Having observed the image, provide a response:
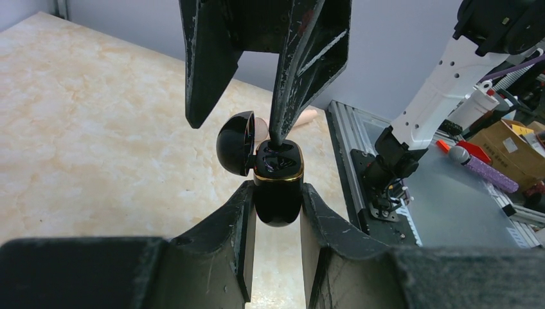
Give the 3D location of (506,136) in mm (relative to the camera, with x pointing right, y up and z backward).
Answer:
(1987, 157, -2374)

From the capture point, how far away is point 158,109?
0.535 m

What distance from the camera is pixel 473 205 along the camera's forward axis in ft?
2.449

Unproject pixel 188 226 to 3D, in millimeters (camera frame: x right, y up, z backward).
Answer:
(-127, -103, -399)

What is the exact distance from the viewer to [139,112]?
512mm

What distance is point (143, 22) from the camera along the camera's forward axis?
680 mm

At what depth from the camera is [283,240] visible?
446 mm

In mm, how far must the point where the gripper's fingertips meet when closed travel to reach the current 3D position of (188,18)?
105

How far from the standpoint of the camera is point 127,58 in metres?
0.607

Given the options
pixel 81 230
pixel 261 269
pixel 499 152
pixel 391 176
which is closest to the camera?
pixel 81 230

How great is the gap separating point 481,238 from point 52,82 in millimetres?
953

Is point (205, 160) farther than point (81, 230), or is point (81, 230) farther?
point (205, 160)

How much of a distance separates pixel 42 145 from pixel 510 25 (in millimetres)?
648

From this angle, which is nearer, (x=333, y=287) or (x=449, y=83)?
(x=333, y=287)

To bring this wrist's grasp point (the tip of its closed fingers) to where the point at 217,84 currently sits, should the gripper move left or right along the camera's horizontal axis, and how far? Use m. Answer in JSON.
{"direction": "left", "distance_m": 0.038}

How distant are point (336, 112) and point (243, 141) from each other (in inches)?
27.82

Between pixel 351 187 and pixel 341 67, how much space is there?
0.464 metres

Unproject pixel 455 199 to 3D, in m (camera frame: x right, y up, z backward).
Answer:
(0.473, -0.119, -0.730)

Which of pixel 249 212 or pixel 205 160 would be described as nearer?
pixel 249 212

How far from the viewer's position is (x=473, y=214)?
714 mm

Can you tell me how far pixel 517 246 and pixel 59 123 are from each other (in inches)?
40.23

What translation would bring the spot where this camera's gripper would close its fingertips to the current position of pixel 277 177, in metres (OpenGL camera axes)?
(0.000, 0.010, 0.034)

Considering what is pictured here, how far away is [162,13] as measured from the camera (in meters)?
0.668

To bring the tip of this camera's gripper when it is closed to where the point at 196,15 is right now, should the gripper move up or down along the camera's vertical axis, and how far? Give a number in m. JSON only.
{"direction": "up", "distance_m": 0.094}

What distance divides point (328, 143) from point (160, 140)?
0.385 meters

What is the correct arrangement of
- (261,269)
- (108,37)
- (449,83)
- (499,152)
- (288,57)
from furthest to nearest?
(499,152) → (108,37) → (449,83) → (261,269) → (288,57)

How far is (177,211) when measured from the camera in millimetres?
408
